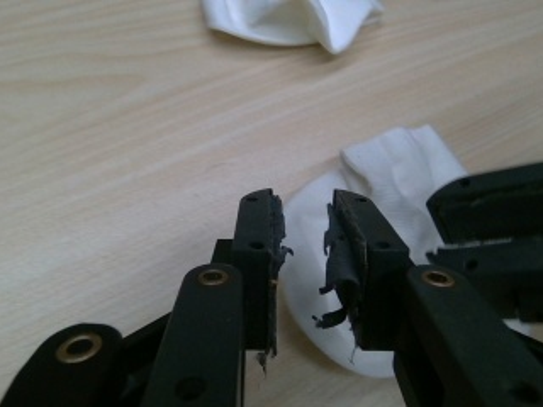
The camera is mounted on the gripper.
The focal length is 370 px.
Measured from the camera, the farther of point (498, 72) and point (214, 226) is point (498, 72).
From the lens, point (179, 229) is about 13.8 cm away.
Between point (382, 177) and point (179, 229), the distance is 8.3 cm.
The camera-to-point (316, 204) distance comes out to 14.5 cm.
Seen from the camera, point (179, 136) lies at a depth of 15.8 cm.
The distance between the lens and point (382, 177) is 14.9 cm.
